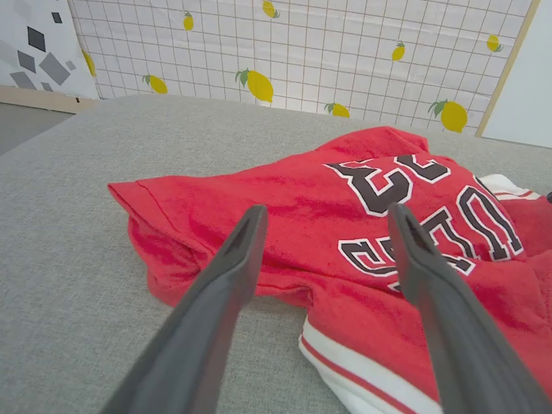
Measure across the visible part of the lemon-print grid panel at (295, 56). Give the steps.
True size ≈ 122.8 cm
Edges: (91, 56), (514, 56)
Size in pixels = 514 - 91 = 423 px
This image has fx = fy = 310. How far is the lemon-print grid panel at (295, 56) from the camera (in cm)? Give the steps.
Distance = focal length · true size / size in pixels = 310 · 122.8 / 423 = 90.0 cm
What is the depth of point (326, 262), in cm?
19.4
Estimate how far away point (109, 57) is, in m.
0.927
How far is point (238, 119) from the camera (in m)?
0.386
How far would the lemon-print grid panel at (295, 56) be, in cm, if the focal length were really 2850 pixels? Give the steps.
Distance = focal length · true size / size in pixels = 2850 · 122.8 / 423 = 827.4 cm
